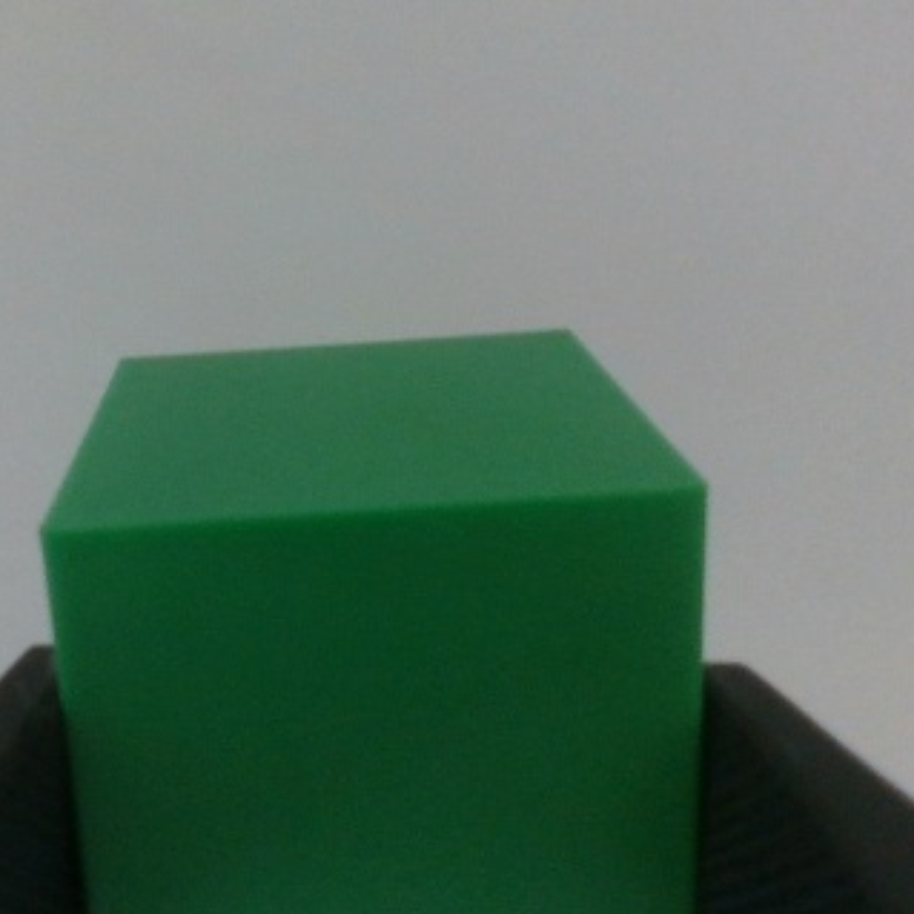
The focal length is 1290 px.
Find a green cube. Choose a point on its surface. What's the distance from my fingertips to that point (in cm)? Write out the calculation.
Where the fingertips would meet: at (384, 747), depth ≈ 11.9 cm
Green cube: at (373, 531), depth ≈ 9.8 cm
Forward = object depth − fingertip depth = 9.8 − 11.9 = -2.1 cm
Right of the fingertips ≈ -0.2 cm
Down from the fingertips ≈ -2.2 cm
Straight-line distance = √(forward² + right² + down²) = √((-2.1)² + (-0.2)² + (-2.2)²) = 3.0 cm
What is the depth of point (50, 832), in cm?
10.2
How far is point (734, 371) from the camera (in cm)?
25.9
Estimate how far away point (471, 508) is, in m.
0.098
